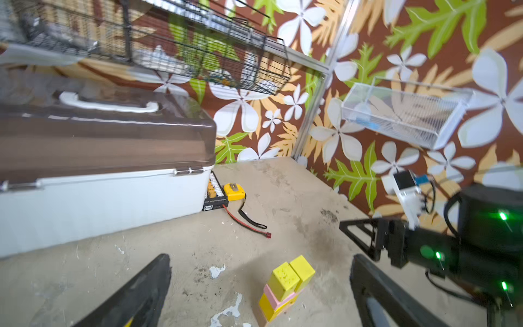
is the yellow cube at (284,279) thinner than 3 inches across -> Yes
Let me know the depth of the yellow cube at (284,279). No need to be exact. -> 10 inches
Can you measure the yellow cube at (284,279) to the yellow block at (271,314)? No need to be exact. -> 2 inches
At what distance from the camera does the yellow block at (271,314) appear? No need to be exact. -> 10 inches
